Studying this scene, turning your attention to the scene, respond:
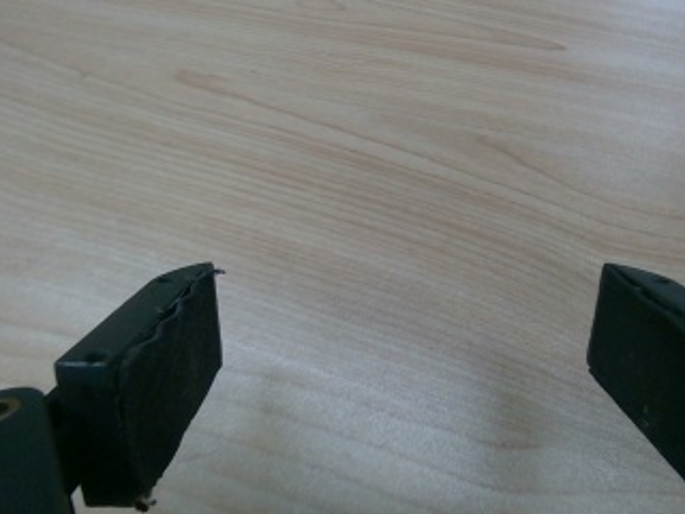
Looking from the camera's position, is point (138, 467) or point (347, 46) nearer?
point (138, 467)

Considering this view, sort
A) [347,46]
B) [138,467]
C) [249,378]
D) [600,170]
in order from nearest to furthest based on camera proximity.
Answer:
[138,467], [249,378], [600,170], [347,46]

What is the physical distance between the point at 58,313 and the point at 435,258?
112mm

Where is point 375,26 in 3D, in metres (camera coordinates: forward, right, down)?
(0.192, 0.014, -0.095)

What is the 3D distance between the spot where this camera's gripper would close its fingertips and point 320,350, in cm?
3.2

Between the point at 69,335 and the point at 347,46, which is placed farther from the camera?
the point at 347,46

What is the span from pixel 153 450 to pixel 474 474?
7.8 cm

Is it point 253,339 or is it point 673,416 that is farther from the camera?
point 253,339

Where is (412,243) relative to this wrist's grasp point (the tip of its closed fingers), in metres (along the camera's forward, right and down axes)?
(0.032, 0.007, -0.013)

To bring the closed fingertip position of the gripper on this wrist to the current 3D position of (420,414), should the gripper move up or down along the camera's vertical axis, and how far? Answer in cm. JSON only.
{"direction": "down", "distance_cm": 3.3}

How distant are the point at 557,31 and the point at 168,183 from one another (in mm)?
166

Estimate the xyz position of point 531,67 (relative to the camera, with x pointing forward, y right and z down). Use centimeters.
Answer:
(17.8, 7.4, -7.4)

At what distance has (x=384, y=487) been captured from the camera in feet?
0.37

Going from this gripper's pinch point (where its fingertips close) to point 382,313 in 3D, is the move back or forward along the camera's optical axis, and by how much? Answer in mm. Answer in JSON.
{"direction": "forward", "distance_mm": 22}

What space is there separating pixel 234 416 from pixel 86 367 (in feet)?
0.21

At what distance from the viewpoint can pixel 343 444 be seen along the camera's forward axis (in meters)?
0.12

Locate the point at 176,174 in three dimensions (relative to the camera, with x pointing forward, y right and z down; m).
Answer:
(0.159, -0.056, -0.028)

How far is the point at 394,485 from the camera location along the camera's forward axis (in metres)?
0.11

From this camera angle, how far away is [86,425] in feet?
0.21

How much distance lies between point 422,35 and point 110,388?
178mm

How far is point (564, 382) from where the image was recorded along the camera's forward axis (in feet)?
0.40

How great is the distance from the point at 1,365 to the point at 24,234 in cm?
4.2

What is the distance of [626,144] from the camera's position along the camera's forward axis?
159 mm

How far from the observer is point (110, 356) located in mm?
64

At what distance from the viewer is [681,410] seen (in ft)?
0.23

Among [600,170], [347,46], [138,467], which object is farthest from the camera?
[347,46]

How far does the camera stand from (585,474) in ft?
0.37
